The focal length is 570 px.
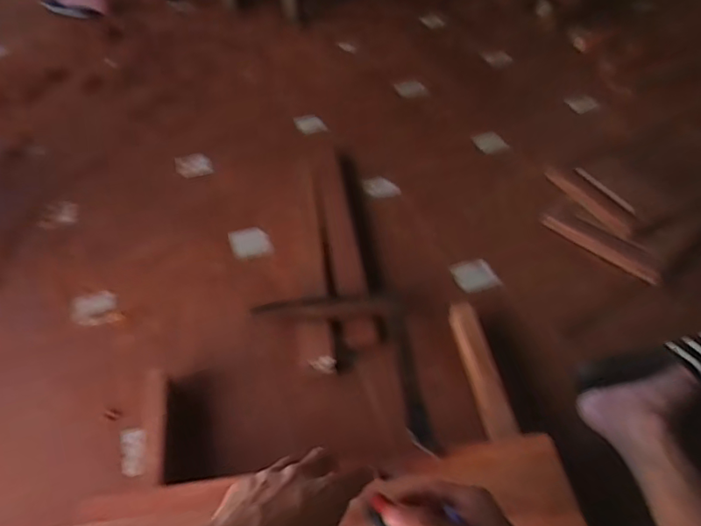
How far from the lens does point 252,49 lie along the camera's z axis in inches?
66.33

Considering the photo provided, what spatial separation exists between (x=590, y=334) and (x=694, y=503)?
37.5cm

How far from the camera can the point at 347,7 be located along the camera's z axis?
185.9 cm

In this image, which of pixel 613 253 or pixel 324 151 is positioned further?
pixel 324 151

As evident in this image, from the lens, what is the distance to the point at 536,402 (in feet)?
2.92

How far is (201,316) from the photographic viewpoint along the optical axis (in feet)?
3.30

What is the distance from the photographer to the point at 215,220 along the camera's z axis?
118.1 cm

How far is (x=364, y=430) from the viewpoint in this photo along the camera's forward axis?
2.799ft

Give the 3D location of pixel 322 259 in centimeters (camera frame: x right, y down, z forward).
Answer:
(-5.1, -0.6, 105.4)

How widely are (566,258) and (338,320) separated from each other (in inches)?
17.93

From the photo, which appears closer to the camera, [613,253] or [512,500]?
[512,500]

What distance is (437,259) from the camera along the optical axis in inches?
42.44

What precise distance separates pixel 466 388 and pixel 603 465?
0.718 feet

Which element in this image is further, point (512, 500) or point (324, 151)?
point (324, 151)

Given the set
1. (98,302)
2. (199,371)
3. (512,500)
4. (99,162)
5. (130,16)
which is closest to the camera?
(512,500)

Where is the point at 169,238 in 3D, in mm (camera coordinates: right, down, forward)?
(-367, -49, 1152)

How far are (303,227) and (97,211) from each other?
0.46 metres

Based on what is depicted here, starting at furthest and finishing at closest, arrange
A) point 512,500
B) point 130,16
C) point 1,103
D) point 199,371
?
point 130,16 → point 1,103 → point 199,371 → point 512,500

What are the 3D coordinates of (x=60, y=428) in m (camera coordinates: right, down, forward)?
(-0.439, 0.249, 0.858)

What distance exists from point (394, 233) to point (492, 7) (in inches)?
36.78

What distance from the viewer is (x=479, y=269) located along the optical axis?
1.05 meters

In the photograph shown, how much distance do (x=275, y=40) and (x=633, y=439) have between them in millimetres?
1444

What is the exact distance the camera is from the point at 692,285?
3.035 ft
